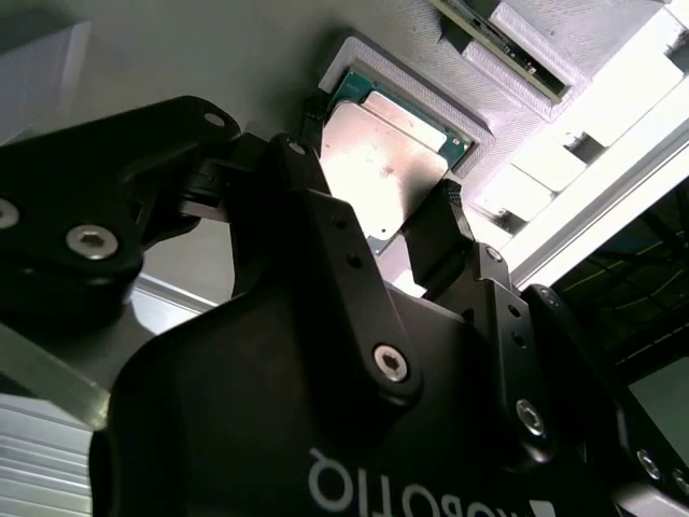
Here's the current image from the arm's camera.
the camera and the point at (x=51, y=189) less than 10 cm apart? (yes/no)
Yes.
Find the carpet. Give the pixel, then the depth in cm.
This photo doesn't show any carpet.
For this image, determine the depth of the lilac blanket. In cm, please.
I can't answer that: there isn't a lilac blanket in the photo.
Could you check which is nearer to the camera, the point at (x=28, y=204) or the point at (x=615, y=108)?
The point at (x=28, y=204) sits closer.
